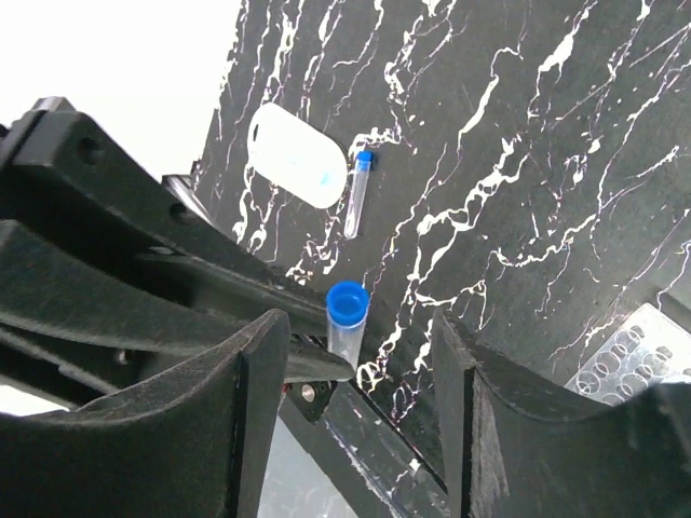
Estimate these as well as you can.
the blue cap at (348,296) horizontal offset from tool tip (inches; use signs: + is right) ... -0.1
